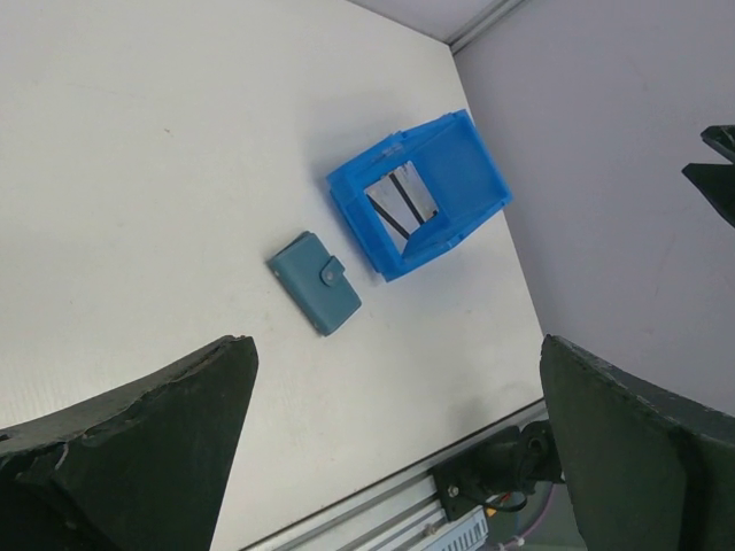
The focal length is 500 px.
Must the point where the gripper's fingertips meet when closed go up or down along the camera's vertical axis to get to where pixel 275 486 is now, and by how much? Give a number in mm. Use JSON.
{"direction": "down", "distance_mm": 180}

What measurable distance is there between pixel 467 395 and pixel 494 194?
294mm

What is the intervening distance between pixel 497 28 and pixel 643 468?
1.041 m

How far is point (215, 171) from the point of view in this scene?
542 millimetres

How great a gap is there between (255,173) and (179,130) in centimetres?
8.9

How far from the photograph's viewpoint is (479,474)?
2.105 ft

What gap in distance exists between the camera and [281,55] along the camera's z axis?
0.663 meters

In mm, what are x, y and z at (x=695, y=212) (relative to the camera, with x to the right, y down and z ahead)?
(504, -96, 730)

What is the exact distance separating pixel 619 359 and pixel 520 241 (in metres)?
0.281

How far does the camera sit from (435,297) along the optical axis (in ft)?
2.349

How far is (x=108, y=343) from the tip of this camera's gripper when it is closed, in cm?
35.5

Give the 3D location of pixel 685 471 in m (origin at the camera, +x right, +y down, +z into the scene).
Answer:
(0.047, 0.029, 0.069)

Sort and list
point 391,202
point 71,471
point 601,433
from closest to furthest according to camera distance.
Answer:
1. point 71,471
2. point 601,433
3. point 391,202

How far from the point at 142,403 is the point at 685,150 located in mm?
863

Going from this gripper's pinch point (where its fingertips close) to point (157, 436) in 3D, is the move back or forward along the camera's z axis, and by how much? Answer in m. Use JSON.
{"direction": "back", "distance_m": 0.056}

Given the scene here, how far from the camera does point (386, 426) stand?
586mm

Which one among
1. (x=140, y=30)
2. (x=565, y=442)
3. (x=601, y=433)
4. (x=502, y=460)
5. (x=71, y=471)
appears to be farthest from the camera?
(x=502, y=460)

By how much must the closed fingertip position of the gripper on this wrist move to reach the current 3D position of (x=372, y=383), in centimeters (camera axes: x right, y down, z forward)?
(-0.1, 10.9, 44.3)

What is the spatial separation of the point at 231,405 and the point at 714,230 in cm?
81.2

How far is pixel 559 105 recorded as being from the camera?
87.8 cm

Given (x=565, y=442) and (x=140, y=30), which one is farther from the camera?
(x=140, y=30)

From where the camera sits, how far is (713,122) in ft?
2.320

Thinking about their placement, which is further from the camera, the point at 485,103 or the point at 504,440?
the point at 485,103

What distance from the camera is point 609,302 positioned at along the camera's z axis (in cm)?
83.6

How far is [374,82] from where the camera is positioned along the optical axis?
0.782m

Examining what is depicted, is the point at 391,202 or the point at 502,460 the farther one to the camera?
the point at 391,202

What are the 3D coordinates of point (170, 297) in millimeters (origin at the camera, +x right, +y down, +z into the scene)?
(-180, 21, 470)
